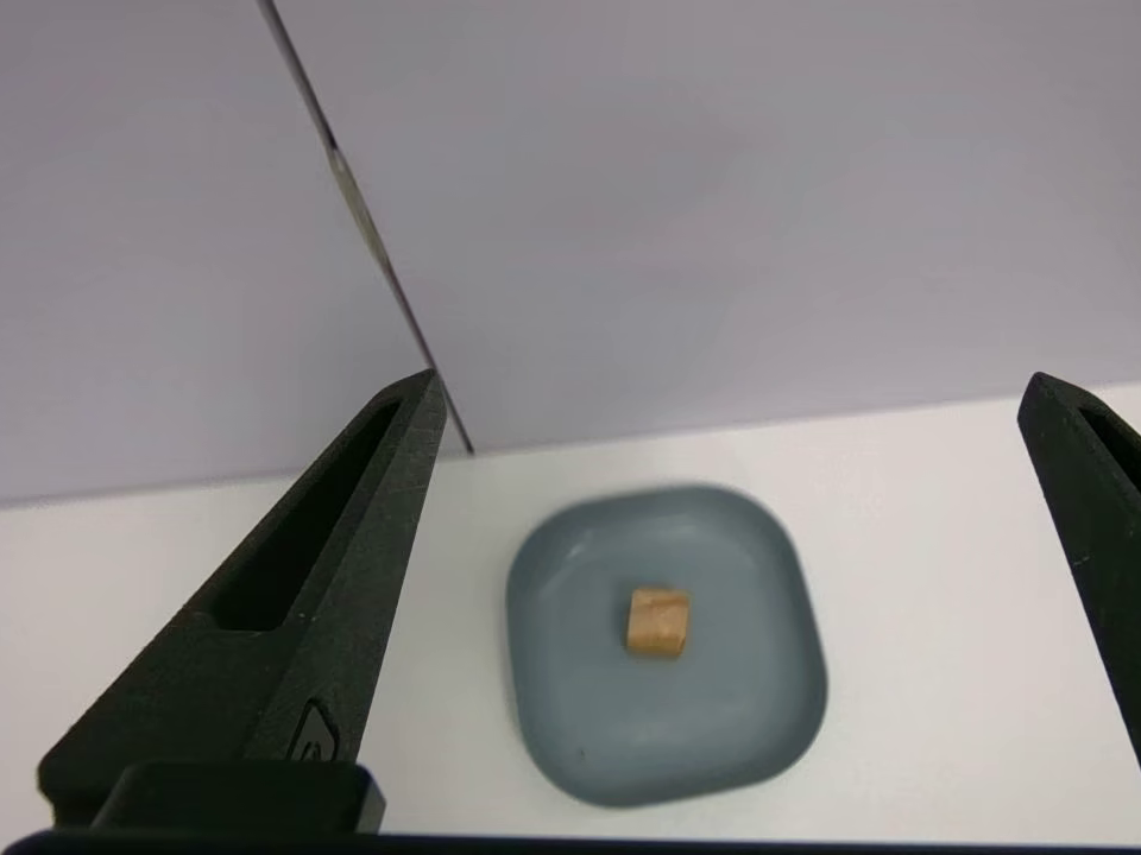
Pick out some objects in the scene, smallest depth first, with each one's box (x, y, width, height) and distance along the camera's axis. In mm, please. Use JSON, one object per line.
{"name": "small wooden cube", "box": [626, 588, 65, 70], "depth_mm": 340}
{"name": "gray square plate", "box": [506, 487, 320, 319], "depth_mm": 353}

